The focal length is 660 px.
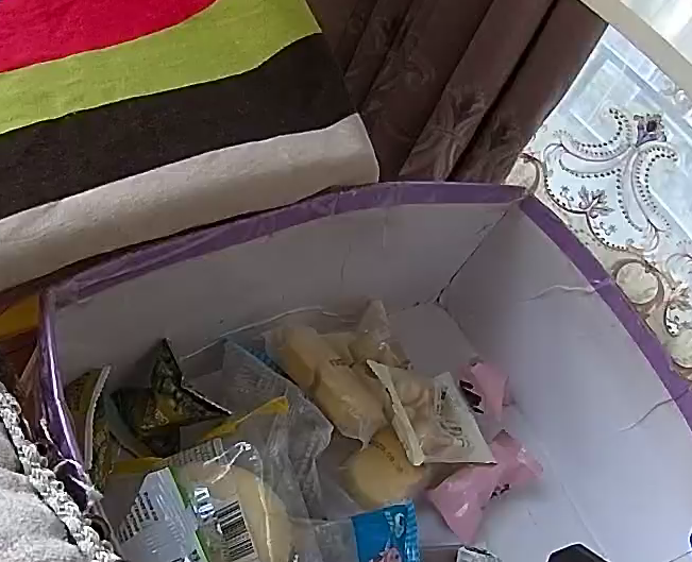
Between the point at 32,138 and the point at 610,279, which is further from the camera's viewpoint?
the point at 610,279

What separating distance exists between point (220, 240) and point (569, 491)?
284mm

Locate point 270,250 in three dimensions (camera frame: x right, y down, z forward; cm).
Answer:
(-3.4, -1.4, 30.2)

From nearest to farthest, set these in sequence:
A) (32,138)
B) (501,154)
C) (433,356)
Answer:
(32,138) → (433,356) → (501,154)

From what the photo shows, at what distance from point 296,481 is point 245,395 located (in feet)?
0.167

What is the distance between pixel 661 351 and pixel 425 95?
1.904ft

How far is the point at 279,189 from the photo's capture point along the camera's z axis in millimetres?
270

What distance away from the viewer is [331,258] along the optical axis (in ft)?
1.129

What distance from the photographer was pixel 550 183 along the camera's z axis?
45.00 inches

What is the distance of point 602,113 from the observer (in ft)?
3.375

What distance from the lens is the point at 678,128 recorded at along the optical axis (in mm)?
962

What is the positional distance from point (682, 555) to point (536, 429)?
0.130m

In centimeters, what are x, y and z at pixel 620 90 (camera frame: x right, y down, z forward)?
(45.7, -33.4, 99.5)

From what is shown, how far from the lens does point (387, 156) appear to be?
0.944 metres

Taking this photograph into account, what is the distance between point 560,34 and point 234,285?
61.7cm

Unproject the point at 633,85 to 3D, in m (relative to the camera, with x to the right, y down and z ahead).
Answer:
(0.474, -0.342, 0.979)

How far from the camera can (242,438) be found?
0.278 meters

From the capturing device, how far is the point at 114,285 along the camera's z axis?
23.7 centimetres

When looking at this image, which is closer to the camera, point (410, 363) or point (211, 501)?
point (211, 501)

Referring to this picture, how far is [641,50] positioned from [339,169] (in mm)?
222

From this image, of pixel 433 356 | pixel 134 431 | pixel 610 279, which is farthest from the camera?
pixel 433 356

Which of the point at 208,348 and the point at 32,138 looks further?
the point at 208,348

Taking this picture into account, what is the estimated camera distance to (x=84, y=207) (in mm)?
213
